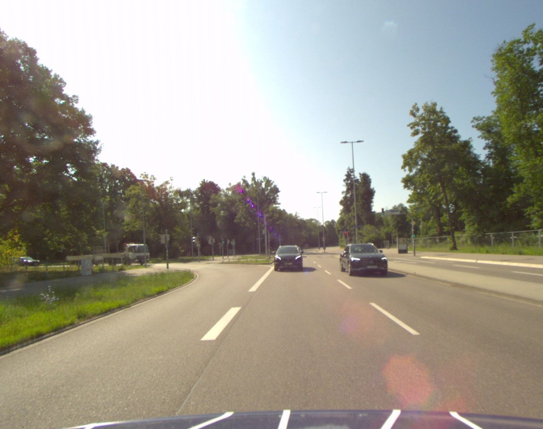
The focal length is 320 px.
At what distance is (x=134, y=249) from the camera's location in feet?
130

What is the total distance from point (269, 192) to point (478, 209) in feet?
137

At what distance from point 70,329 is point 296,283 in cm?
885

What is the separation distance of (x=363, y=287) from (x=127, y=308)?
828 centimetres

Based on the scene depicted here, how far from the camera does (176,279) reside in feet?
56.6

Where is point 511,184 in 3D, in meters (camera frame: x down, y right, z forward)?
(-3.26, 26.77, 35.35)

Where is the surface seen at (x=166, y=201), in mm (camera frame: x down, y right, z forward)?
(-1957, -17157, 55297)

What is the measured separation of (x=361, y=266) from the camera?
16.2 meters

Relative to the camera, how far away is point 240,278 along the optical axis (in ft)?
58.5

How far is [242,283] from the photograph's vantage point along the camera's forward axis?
49.4ft

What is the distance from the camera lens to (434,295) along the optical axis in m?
9.51

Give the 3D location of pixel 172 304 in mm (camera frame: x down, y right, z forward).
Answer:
(2904, -3123, 10300)

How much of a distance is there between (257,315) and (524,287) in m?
8.90

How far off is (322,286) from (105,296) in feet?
26.0

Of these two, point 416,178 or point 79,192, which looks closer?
point 79,192

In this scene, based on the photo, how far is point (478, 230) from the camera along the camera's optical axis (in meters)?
41.5

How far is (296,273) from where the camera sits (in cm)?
1937

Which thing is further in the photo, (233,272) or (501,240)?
(501,240)

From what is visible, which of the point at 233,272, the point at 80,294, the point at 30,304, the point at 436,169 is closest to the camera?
the point at 30,304

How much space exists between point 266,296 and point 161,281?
714 cm

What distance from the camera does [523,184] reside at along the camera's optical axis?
1388 inches

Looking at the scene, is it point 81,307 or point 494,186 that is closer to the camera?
point 81,307

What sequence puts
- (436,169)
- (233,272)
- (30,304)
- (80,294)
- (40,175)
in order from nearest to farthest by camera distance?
(30,304) < (80,294) < (233,272) < (40,175) < (436,169)
